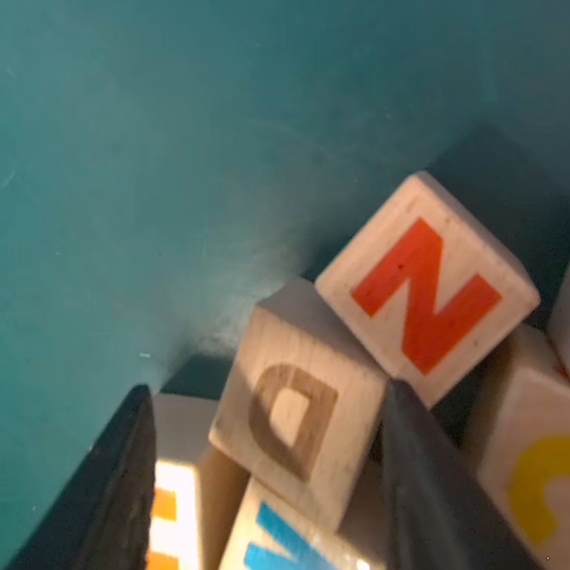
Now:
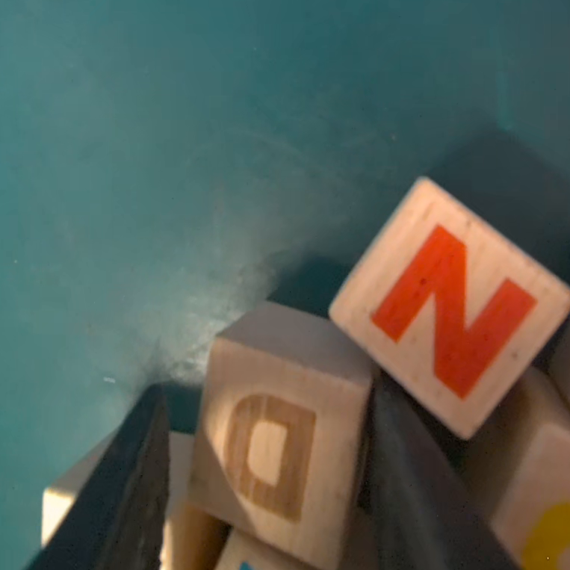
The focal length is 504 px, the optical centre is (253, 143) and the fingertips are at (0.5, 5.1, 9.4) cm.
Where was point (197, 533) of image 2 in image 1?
[224, 477]
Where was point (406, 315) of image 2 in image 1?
[382, 295]
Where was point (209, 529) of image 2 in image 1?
[233, 474]
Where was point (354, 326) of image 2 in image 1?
[335, 299]
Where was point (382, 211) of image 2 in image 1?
[379, 192]
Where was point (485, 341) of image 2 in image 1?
[451, 327]
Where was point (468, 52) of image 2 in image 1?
[453, 31]
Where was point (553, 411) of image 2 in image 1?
[535, 359]
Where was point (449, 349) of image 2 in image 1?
[417, 329]
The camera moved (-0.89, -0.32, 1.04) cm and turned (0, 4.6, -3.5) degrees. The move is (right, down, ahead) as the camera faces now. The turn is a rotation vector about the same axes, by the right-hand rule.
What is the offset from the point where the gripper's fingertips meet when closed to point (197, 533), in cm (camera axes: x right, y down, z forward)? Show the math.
In image 1: (224, 477)
Lens distortion: small
Without the rotation = (224, 477) rotated by (0, -4.6, 3.5) degrees = (163, 477)
Parallax in y = 477 - 533 = -56 px
Pixels from centre = 477 - 143 = 334 px
Depth = (focal length · move down - pixels from centre · move ahead) / parallax = (504 · (-0.32) - 334 · 1.04) / (-56) = (-161.28 - 347.36) / (-56) = -508.64 / (-56) = 9.1 cm
Right of the camera ≈ -1.0 cm
Down from the camera ≈ 6.6 cm
From the fingertips = (right, down, depth) - fingertips = (-1.0, 6.6, 9.1) - (0.5, 5.1, 9.4) = (-1.5, 1.5, -0.3) cm
Is that point where the fingertips would close? maybe
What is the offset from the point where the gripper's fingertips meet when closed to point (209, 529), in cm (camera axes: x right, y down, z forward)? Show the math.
In image 1: (233, 474)
Lens distortion: small
Without the rotation = (233, 474) rotated by (0, -4.6, 3.5) degrees = (172, 474)
Parallax in y = 474 - 529 = -55 px
Pixels from centre = 474 - 143 = 331 px
Depth = (focal length · move down - pixels from centre · move ahead) / parallax = (504 · (-0.32) - 331 · 1.04) / (-55) = (-161.28 - 344.24) / (-55) = -505.52 / (-55) = 9.2 cm
Right of the camera ≈ -0.8 cm
Down from the camera ≈ 6.6 cm
From the fingertips = (right, down, depth) - fingertips = (-0.8, 6.6, 9.2) - (0.5, 5.1, 9.4) = (-1.3, 1.5, -0.2) cm
Is that point where the fingertips would close? maybe
